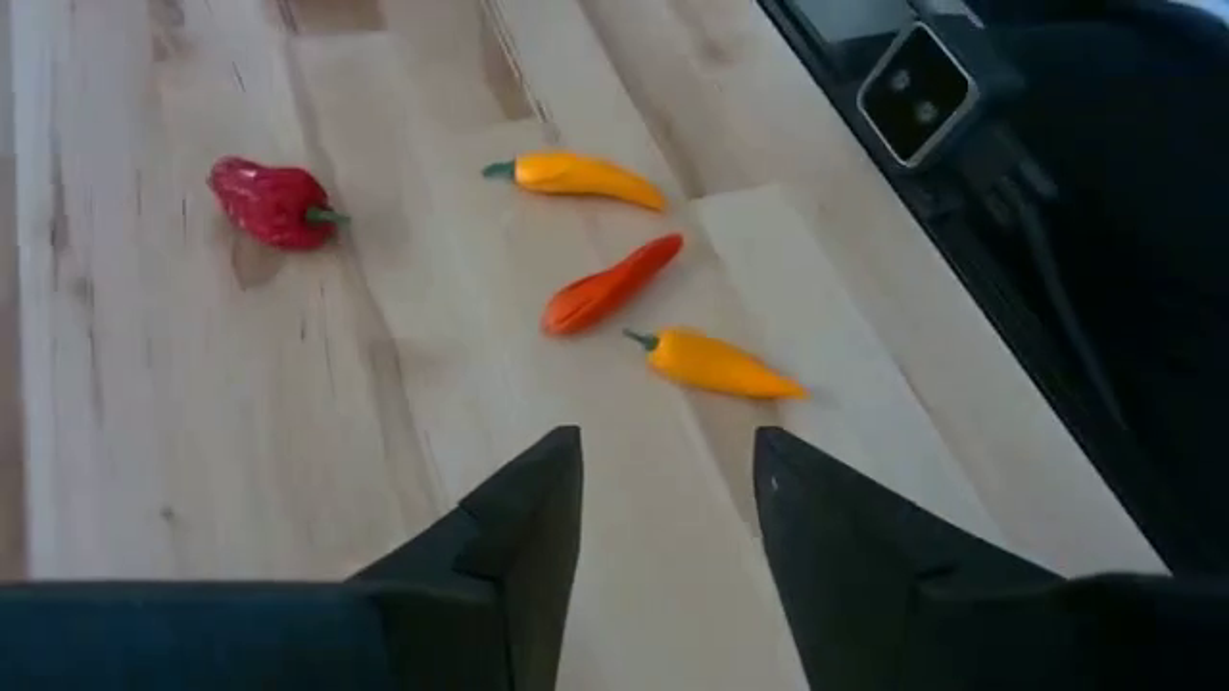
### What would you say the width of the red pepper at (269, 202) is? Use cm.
2.5

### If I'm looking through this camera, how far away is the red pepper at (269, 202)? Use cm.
19.5

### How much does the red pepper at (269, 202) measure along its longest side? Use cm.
4.0

